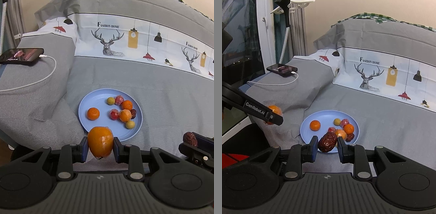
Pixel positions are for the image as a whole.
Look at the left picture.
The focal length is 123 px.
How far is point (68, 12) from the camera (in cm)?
52.7
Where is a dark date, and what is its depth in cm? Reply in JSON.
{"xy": [133, 113], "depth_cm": 37.9}
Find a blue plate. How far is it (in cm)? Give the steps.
Location: (88, 105)
Opposite edges: (79, 104), (142, 122)
Apparent span = sqrt((142 - 79)**2 + (122 - 104)**2) = 66 px
Actual span ~ 20.1 cm
Distance = focal length * actual span / apparent span = 123 * 20.1 / 66 = 37.5 cm
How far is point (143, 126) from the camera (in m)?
0.375
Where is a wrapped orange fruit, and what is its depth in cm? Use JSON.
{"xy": [100, 142], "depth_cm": 13.1}
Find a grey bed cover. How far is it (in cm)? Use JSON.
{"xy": [170, 102], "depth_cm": 45.0}
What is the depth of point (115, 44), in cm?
63.9
